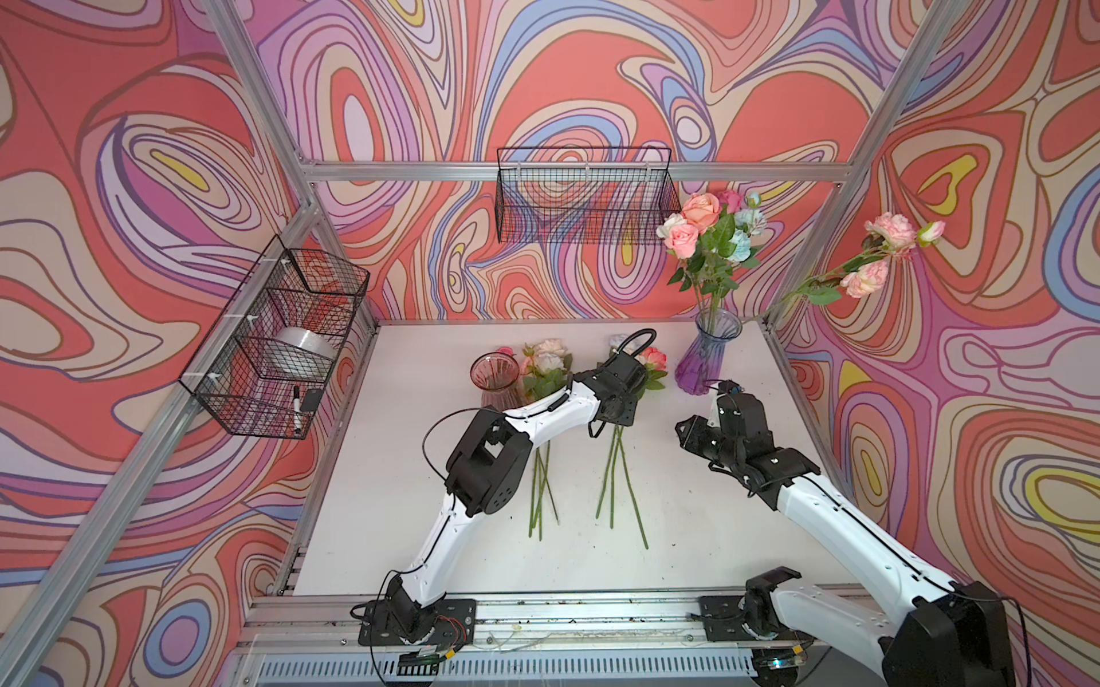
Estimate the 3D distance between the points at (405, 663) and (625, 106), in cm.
112.3
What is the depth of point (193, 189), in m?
0.66
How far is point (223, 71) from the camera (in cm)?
72.1
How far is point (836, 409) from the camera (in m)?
1.01
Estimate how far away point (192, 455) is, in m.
0.66
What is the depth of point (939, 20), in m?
0.71
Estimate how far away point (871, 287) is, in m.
0.72
